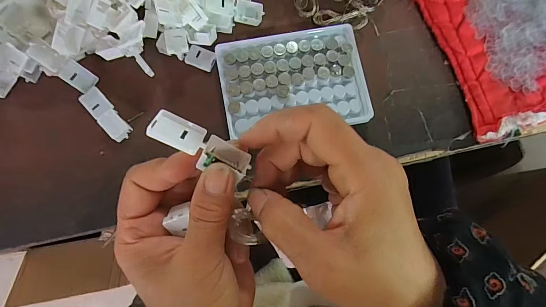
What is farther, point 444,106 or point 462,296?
point 444,106

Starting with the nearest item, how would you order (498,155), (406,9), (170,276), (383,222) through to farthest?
1. (383,222)
2. (170,276)
3. (406,9)
4. (498,155)

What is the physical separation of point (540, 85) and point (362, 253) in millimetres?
301

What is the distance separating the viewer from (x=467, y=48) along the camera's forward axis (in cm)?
32.5

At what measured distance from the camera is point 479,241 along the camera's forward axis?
7.31 inches

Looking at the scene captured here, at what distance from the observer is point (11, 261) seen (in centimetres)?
94.8

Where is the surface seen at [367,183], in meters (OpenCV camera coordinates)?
(0.044, 0.014, 0.154)

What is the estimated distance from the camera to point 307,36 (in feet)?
1.027

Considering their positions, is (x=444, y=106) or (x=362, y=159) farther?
(x=444, y=106)

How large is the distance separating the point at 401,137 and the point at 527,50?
156 millimetres

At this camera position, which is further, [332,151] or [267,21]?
[267,21]

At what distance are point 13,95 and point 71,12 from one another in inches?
3.96

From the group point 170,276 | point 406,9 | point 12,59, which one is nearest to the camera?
point 170,276

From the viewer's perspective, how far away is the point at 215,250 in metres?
0.174

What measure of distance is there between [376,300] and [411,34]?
273 mm

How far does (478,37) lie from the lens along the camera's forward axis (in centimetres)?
32.9

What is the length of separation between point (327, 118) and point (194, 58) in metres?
0.202

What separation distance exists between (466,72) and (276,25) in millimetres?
192

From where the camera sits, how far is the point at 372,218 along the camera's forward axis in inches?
5.99

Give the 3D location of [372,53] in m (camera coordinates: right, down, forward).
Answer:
(0.099, -0.099, 0.328)

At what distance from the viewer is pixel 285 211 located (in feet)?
0.546

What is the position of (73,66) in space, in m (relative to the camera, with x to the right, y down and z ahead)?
(-0.181, -0.080, 0.301)

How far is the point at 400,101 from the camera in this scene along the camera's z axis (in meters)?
0.322
